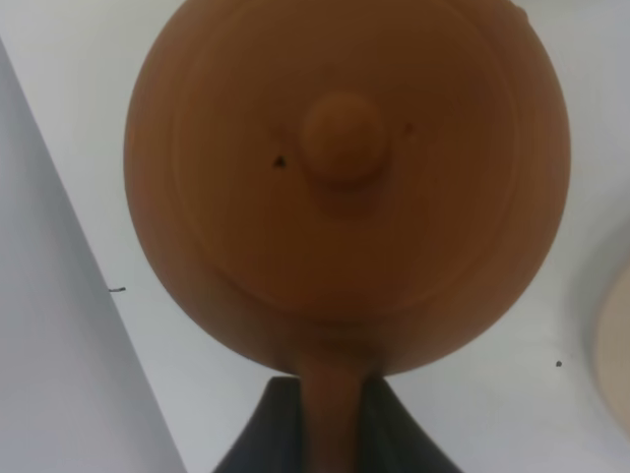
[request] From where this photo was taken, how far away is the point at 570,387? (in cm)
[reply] 21.0
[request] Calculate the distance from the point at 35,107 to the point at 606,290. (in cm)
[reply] 22.3
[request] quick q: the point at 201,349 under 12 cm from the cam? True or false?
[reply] false
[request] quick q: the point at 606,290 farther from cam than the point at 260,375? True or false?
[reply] false
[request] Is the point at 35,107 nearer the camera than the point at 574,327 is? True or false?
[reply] false
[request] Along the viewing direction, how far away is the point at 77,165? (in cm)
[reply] 25.6
